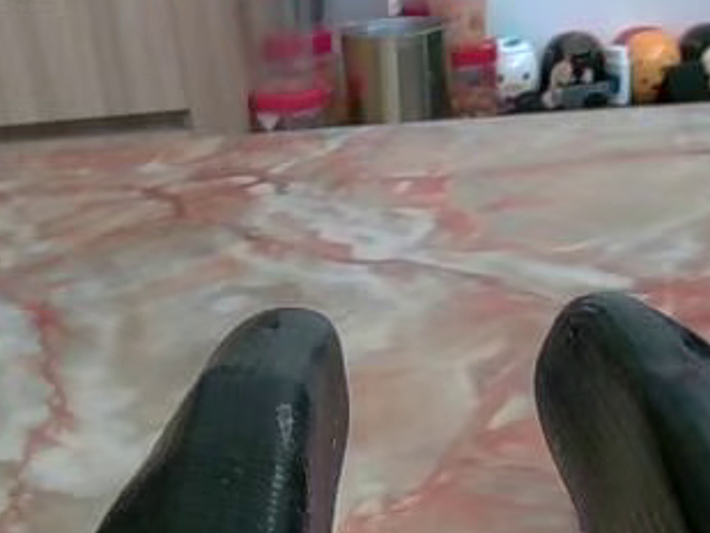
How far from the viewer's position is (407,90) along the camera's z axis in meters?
1.249

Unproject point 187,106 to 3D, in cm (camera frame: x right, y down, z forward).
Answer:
(-18.8, -17.6, 102.8)

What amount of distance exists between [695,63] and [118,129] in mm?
845

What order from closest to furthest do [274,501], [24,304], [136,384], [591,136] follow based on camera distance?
[274,501], [136,384], [24,304], [591,136]

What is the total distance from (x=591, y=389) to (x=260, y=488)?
37 mm

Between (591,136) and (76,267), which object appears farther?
(591,136)

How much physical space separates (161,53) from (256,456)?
990 mm

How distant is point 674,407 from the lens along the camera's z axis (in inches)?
2.84

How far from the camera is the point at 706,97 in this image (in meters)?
1.365

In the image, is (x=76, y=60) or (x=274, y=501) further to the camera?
(x=76, y=60)

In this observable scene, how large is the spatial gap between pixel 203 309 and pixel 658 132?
465 mm

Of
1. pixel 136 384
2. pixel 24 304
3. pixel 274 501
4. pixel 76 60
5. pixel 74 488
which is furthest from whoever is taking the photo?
pixel 76 60

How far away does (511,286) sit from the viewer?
53.8cm

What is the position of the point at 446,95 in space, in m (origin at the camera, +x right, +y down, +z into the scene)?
(0.126, -0.239, 1.299)

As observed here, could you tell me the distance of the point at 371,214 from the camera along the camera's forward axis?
2.198ft

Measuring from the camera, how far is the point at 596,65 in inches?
56.62

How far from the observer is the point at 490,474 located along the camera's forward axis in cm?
37.8

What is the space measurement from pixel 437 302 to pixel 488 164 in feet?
0.848

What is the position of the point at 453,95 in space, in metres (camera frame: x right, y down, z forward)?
(0.139, -0.244, 1.323)

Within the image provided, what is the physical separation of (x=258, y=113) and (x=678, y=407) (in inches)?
47.27

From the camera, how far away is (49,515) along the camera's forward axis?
1.255 feet

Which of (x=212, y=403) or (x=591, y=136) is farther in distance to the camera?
(x=591, y=136)

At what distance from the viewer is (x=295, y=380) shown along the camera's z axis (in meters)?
0.081
